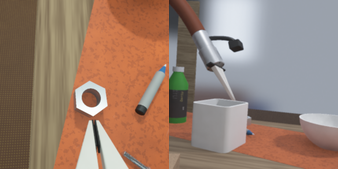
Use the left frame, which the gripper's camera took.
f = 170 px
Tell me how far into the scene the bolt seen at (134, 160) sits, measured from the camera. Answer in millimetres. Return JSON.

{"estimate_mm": 204}

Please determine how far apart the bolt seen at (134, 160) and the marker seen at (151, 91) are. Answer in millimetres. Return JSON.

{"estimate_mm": 92}

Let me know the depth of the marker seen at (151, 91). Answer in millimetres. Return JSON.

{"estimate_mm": 231}

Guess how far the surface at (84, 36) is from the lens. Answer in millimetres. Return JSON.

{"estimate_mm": 255}

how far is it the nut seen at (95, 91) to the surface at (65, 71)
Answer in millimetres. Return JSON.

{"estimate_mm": 51}

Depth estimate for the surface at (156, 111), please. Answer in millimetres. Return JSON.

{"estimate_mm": 238}

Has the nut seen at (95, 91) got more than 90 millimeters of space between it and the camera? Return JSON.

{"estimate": true}

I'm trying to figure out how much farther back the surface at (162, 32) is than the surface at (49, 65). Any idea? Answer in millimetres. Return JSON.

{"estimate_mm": 56}

